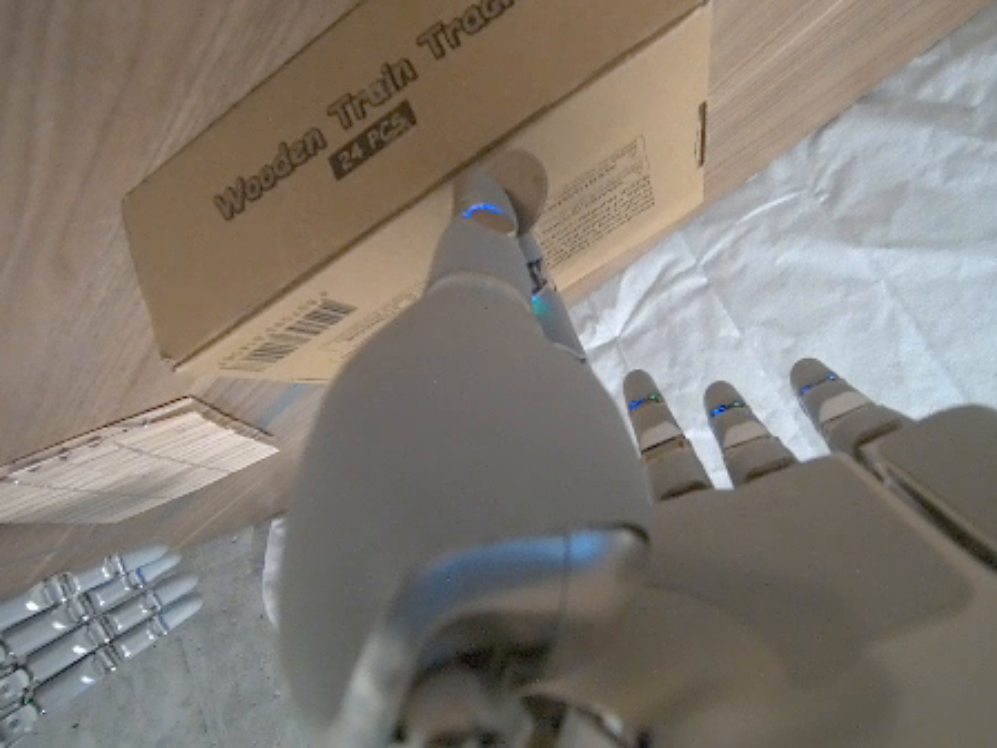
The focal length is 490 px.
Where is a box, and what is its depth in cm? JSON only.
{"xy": [526, 47], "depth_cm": 14.4}
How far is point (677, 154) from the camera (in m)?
0.198
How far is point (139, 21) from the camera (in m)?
0.136
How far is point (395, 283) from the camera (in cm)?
18.7
